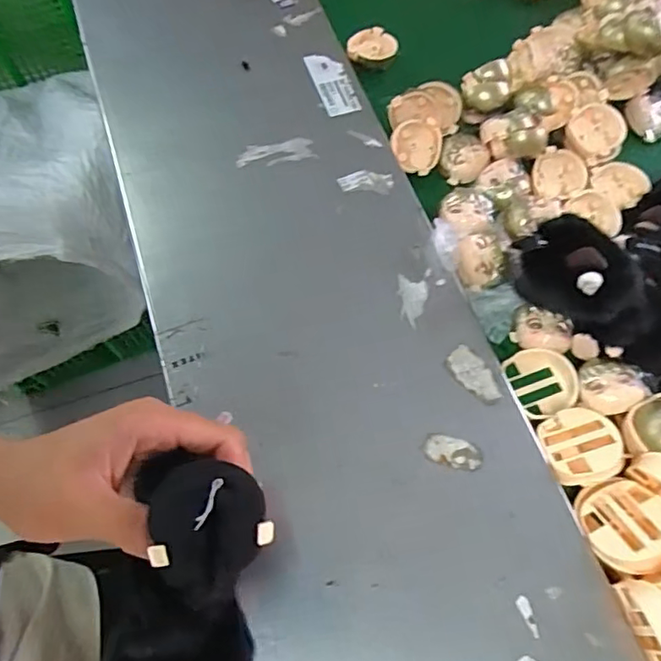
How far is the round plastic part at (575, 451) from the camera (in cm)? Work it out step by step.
Edge pixels: (567, 409), (599, 482)
Real size ≈ 5.8 cm
Size in pixels = √((599 - 567)² + (482 - 409)²) = 80 px
Focal length ≈ 550 px
Distance = focal length × real size / size in pixels = 550 × 5.8 / 80 = 39.9 cm
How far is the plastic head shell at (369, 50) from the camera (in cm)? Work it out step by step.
Edge pixels: (346, 47), (399, 47)
Real size ≈ 5.4 cm
Size in pixels = 399 - 346 = 53 px
Distance = focal length × real size / size in pixels = 550 × 5.4 / 53 = 56.0 cm
